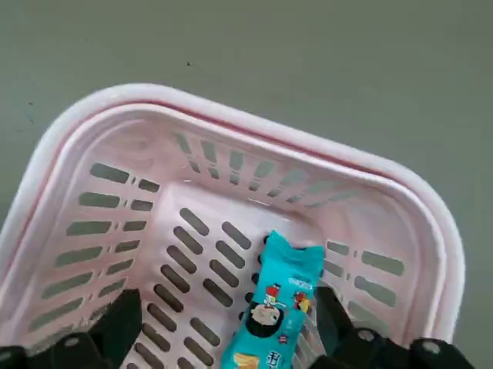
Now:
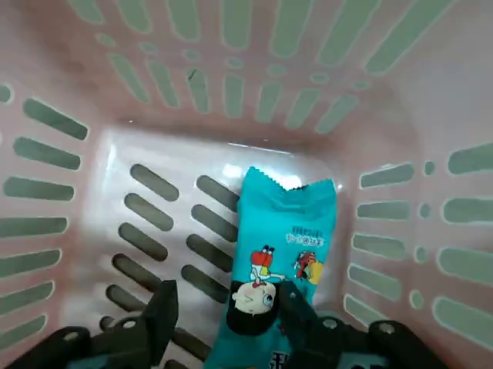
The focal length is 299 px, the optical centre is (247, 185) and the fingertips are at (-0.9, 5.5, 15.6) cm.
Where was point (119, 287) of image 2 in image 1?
[162, 286]
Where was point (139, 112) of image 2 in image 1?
[191, 176]
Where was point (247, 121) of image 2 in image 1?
[260, 195]
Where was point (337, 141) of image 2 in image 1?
[315, 216]
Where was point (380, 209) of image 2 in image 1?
[331, 266]
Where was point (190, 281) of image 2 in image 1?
[208, 289]
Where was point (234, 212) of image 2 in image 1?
[244, 249]
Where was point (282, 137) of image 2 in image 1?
[280, 206]
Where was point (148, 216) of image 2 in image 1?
[187, 243]
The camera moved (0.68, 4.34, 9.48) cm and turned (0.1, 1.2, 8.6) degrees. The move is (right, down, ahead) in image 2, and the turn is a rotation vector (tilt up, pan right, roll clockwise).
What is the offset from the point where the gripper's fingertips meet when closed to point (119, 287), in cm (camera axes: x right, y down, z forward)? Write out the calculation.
Match in image 1: (162, 286)
Lens distortion: small
Corrected for the turn = (162, 286) rotated by (-0.1, -1.2, -8.6) degrees = (171, 299)
Disparity in x = 171 - 119 = 52 px
Pixels from centre = 171 - 247 = -76 px
Depth = (focal length × move right - pixels from centre × move ahead) / disparity = (299 × 0.68 - (-76) × 9.48) / 52 = (203.32 - (-720.48)) / 52 = 923.8 / 52 = 17.8 cm
Right of the camera = (x - centre x) × depth / focal length = (119 - 247) × 17.8 / 299 = -7.6 cm
Down from the camera = (y - centre y) × depth / focal length = (287 - 185) × 17.8 / 299 = 6.1 cm
Offset = (right, down, depth) - fingertips = (-7.6, 6.1, 17.8) - (-0.9, 5.5, 15.6) = (-6.7, 0.6, 2.2) cm
Would closing now pinch that exact spot? no
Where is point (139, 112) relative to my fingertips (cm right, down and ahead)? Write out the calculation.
Match in image 1: (191, 176)
Lens distortion: small
Corrected for the turn = (191, 176) rotated by (-0.1, -1.2, -8.6) degrees = (184, 185)
Disparity in y = 185 - 112 = 73 px
Pixels from centre = 185 - 185 = 0 px
Depth = (focal length × move down - pixels from centre × move ahead) / disparity = (299 × 4.34 - 0 × 9.48) / 73 = (1297.66 - 0) / 73 = 1297.66 / 73 = 17.8 cm
Right of the camera = (x - centre x) × depth / focal length = (139 - 247) × 17.8 / 299 = -6.4 cm
Down from the camera = (y - centre y) × depth / focal length = (112 - 185) × 17.8 / 299 = -4.3 cm
Offset = (right, down, depth) - fingertips = (-6.4, -4.3, 17.8) - (-0.9, 5.5, 15.6) = (-5.5, -9.8, 2.2) cm
Would closing now pinch that exact spot? no
